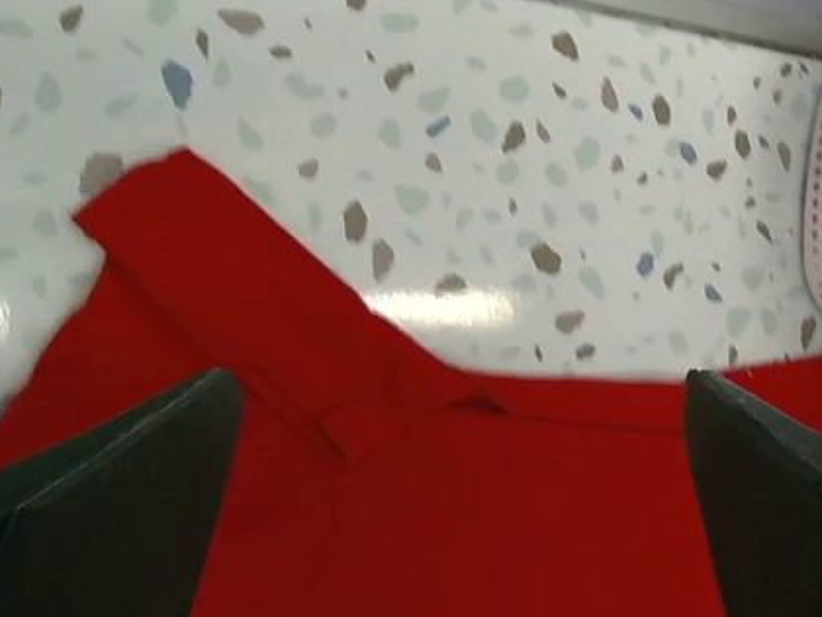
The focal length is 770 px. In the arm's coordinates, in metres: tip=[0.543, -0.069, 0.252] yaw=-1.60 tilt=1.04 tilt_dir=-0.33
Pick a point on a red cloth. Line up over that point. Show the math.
Red cloth: at (451, 545)
Spot straight below the gripper: (251, 368)
Gap right in the image ≈ 0.103 m
Gap up in the image ≈ -0.089 m
Image right, in the arm's axes = (cos(yaw), sin(yaw)) = (cos(-1.60), sin(-1.60)) = (-0.029, -1.000)
Image up, in the arm's axes = (-sin(yaw), cos(yaw)) = (1.000, -0.029)
Move = gap right · image right + gap up · image up = 0.103 · (-0.029, -1.000) + (-0.089) · (1.000, -0.029) = (-0.092, -0.100) m
Goal = tip + move = (0.543, -0.069) + (-0.092, -0.100) = (0.451, -0.169) m
Distance to move = √((-0.092)² + (-0.100)²) = 0.136 m
Lined up already (within 0.02 m)? 0.136 ≥ 0.02, so no
